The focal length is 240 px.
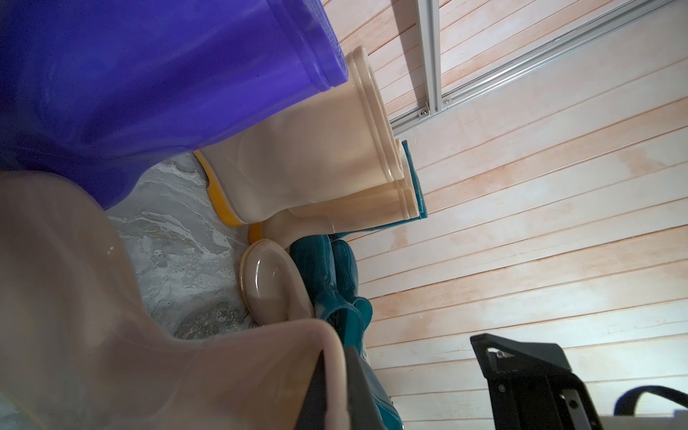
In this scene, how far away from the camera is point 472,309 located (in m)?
0.655

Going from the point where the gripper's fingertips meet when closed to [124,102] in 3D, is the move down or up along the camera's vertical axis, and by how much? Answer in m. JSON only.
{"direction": "up", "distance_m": 0.116}

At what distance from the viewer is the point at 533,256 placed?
1.984 feet

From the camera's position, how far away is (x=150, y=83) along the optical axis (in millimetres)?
135

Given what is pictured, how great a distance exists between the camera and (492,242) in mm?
639

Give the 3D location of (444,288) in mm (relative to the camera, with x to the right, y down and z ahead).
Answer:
(302, 181, 681)

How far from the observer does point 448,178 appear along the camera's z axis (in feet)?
2.221

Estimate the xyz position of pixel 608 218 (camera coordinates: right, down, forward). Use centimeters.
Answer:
(62.3, -0.5, 55.2)

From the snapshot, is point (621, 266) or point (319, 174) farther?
point (621, 266)

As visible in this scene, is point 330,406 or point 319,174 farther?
point 319,174

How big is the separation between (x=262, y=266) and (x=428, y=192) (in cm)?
53.3

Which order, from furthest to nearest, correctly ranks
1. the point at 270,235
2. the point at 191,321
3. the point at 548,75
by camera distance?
the point at 548,75 > the point at 270,235 > the point at 191,321

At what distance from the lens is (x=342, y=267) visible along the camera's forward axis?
52.1 centimetres

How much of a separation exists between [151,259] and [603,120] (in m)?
0.904

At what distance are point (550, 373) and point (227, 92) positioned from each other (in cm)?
28.0

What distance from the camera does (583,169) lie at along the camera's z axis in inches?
22.35

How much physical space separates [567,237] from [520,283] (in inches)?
5.81

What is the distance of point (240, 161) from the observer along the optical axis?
0.326 metres

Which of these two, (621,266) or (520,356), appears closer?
(520,356)

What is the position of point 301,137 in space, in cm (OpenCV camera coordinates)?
(-4.3, -9.1, 28.3)

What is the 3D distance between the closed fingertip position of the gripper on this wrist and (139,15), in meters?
0.166

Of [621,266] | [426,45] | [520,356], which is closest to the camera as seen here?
[520,356]

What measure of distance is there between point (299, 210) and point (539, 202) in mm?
612

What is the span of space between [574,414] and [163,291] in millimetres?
384

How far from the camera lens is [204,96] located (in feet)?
0.447

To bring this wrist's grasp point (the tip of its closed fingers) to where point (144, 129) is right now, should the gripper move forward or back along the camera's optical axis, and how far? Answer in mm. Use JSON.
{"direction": "forward", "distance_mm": 56}

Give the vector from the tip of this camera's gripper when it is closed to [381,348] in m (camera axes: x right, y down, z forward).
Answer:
(0.134, 0.322, 0.650)
